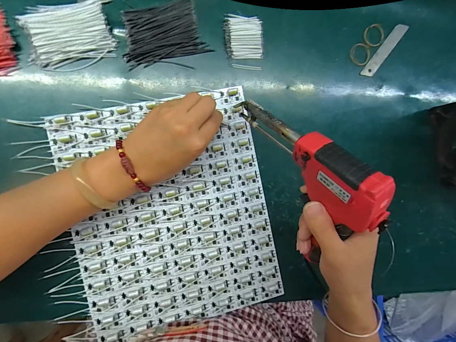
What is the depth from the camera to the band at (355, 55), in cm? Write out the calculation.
Edges: (360, 42), (360, 66)
True size across the line of sight ≈ 3.4 cm
Size in pixels = 66 − 42 = 24 px
Focal length ≈ 240 px
Distance from the camera = focal length × true size ÷ size in pixels = 240 × 3.4 ÷ 24 = 34.0 cm
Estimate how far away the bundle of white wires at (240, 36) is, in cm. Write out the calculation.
Edges: (242, 16), (242, 59)
True size across the line of sight ≈ 5.7 cm
Size in pixels = 59 − 16 = 43 px
Distance from the camera = focal length × true size ÷ size in pixels = 240 × 5.7 ÷ 43 = 31.8 cm
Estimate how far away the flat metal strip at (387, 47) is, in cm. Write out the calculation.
Edges: (404, 24), (365, 75)
True size across the line of sight ≈ 9.4 cm
Size in pixels = √((404 − 365)² + (75 − 24)²) = 64 px
Distance from the camera = focal length × true size ÷ size in pixels = 240 × 9.4 ÷ 64 = 35.2 cm
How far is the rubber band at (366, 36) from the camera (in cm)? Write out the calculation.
Edges: (373, 23), (373, 47)
True size across the line of sight ≈ 3.4 cm
Size in pixels = 47 − 23 = 24 px
Distance from the camera = focal length × true size ÷ size in pixels = 240 × 3.4 ÷ 24 = 34.0 cm
